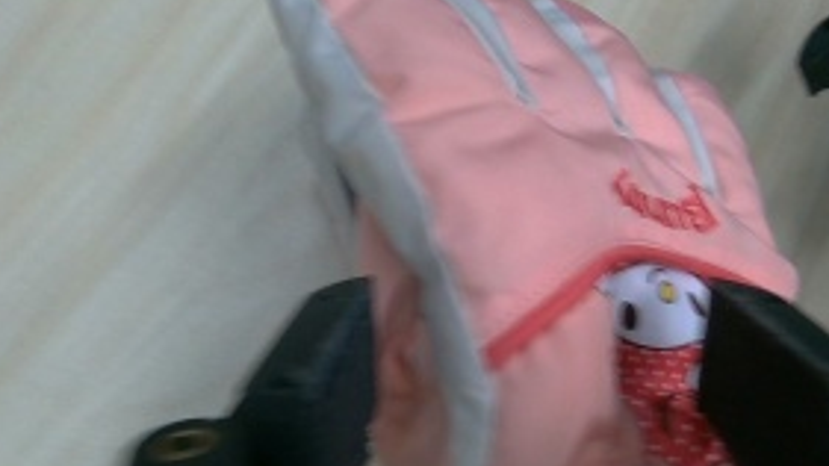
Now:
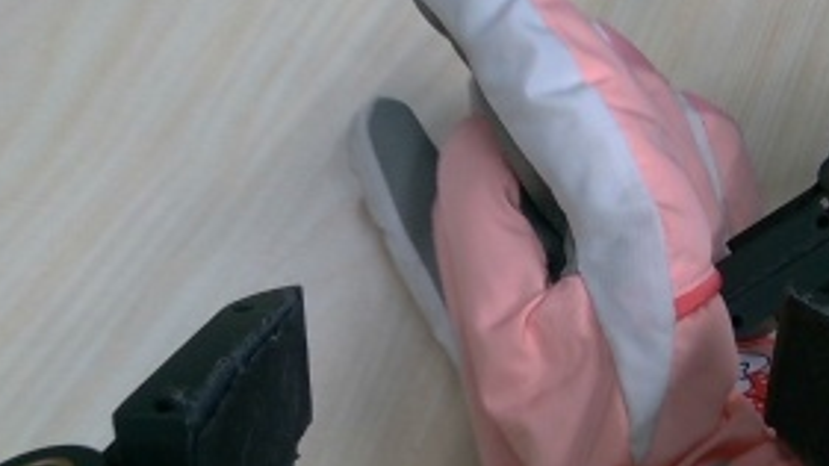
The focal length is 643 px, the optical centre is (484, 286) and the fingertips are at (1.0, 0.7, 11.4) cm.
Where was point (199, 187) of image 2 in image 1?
[129, 170]
